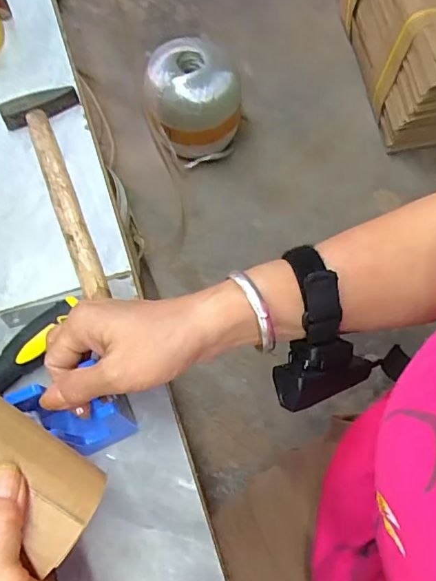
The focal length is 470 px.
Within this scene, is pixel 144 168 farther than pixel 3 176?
Yes

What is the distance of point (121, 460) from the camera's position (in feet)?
1.248

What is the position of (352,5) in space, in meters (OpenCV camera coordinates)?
(0.369, -0.752, 1.460)

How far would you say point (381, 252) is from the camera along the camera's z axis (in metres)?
0.321

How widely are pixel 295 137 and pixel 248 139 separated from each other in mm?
132

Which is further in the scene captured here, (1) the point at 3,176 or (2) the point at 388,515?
(1) the point at 3,176

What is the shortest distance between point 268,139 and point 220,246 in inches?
14.07

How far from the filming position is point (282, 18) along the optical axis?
1.538 metres

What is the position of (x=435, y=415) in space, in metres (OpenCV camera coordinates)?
(0.099, 0.057, 0.205)

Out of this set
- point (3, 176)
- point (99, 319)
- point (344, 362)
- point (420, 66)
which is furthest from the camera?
point (420, 66)

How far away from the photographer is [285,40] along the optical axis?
1542 millimetres

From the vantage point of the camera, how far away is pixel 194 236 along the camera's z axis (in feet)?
4.150

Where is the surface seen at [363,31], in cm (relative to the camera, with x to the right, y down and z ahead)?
(38.9, -66.7, 140.9)

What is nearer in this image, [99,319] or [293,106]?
[99,319]

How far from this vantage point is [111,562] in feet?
1.124

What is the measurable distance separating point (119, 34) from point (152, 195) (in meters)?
0.527

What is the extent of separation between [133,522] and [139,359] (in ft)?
0.511

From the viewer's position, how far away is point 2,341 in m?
0.422

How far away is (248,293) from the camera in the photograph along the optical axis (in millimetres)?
311

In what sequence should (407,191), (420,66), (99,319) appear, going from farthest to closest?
(407,191)
(420,66)
(99,319)

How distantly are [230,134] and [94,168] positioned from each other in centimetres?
89.0

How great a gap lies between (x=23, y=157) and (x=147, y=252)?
73.1 cm

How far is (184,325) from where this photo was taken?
29.6 centimetres
